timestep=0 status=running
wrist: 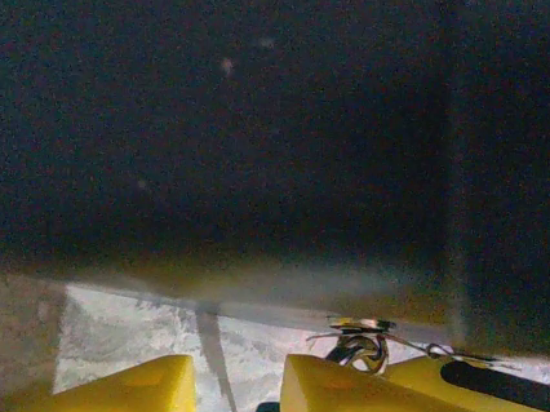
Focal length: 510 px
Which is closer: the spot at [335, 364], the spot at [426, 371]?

the spot at [335, 364]

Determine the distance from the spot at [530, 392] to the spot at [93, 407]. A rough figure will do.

10 cm

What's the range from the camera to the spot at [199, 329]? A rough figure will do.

13 cm

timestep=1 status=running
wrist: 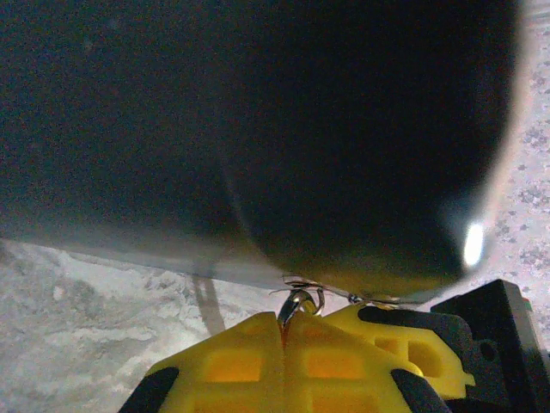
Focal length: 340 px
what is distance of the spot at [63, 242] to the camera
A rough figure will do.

7 cm

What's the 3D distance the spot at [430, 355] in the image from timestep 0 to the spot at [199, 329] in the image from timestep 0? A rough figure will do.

6 cm

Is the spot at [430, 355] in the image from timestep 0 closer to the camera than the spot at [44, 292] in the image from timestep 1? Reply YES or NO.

NO

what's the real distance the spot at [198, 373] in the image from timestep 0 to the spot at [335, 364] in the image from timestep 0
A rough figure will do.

6 cm

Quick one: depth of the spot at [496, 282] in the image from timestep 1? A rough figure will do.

13 cm

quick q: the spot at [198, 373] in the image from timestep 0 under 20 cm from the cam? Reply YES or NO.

YES

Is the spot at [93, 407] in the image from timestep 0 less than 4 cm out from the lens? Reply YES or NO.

NO

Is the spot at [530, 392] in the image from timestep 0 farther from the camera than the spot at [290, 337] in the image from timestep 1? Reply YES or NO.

YES

